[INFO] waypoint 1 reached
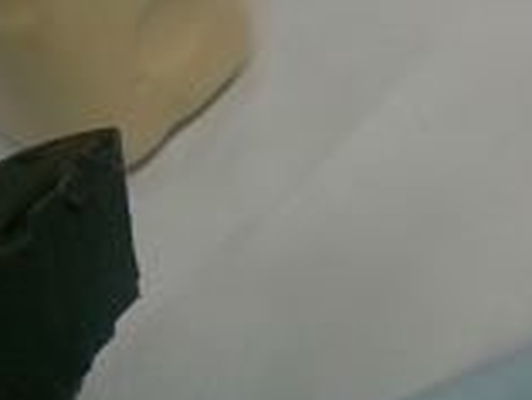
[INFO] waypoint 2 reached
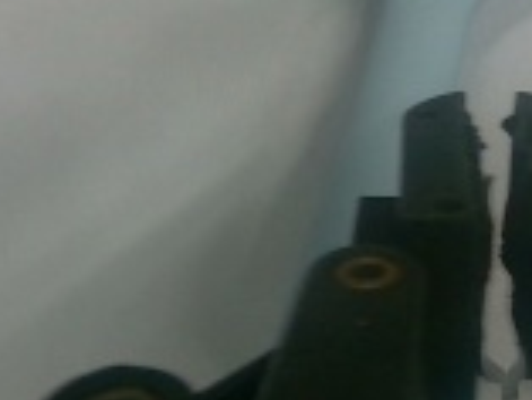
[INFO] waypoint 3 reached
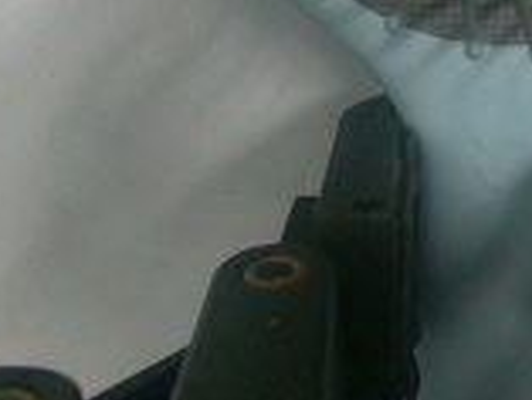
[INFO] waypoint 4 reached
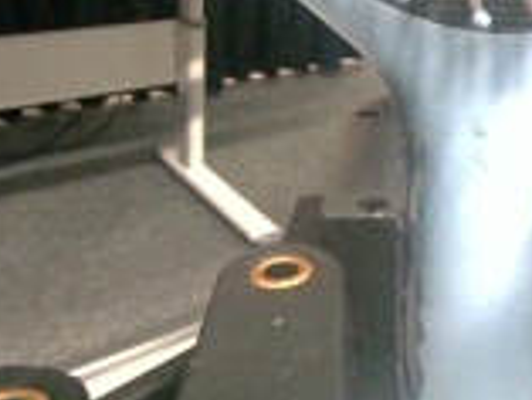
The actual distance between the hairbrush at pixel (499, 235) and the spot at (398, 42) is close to 3 centimetres.
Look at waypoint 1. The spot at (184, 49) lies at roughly 23 centimetres from the camera.
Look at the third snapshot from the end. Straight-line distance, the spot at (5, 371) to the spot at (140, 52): 8 centimetres.
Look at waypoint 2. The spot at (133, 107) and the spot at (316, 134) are 4 centimetres apart.
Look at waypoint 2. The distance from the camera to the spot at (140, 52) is 19 centimetres.
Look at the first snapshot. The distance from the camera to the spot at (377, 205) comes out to 24 centimetres.
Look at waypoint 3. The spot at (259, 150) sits 11 centimetres from the camera.
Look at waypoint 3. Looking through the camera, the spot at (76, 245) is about 12 centimetres away.
